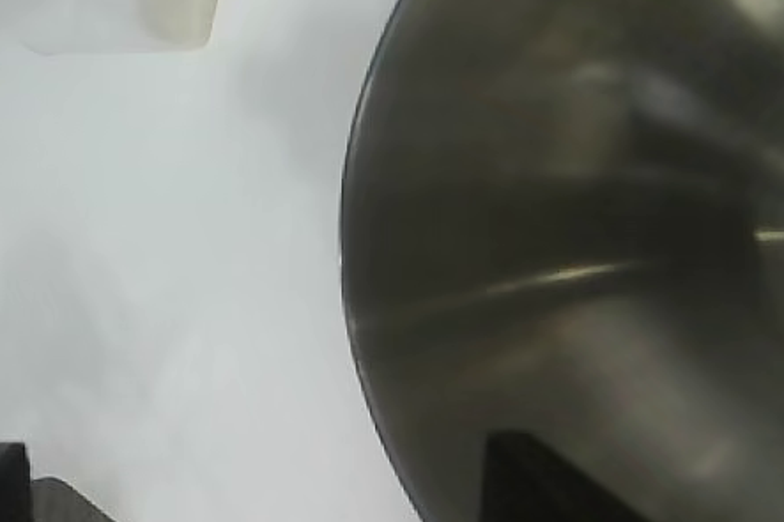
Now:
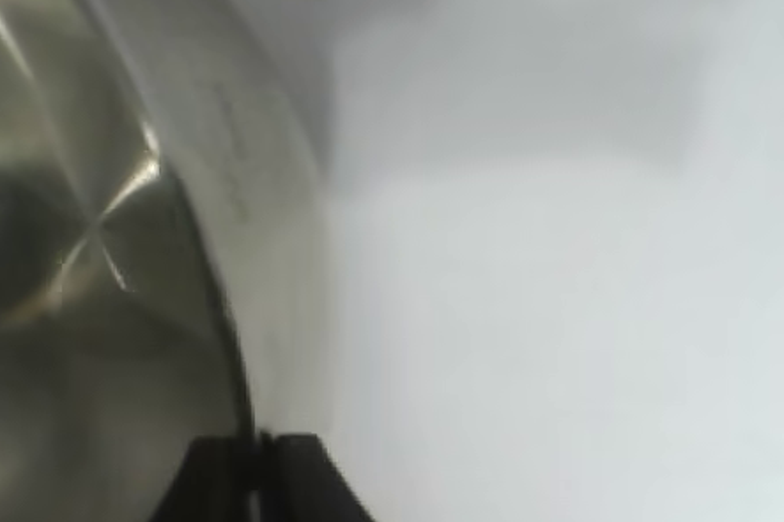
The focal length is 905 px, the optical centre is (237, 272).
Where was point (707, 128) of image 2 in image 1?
out of view
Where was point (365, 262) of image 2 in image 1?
out of view
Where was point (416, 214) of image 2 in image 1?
out of view
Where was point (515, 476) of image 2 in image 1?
out of view
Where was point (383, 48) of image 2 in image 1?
out of view
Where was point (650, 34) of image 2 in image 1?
out of view
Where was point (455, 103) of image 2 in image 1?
out of view
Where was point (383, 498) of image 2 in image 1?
out of view
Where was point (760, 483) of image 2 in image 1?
out of view
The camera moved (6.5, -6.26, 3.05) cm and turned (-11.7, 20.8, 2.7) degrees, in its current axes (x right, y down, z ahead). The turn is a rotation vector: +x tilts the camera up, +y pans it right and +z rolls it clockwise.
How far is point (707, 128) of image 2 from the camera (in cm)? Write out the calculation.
Same point in image 1: out of view, so can't triangulate
Estimated depth ≈ 18.5 cm
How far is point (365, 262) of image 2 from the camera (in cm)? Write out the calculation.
Same point in image 1: out of view, so can't triangulate
Estimated depth ≈ 21.8 cm
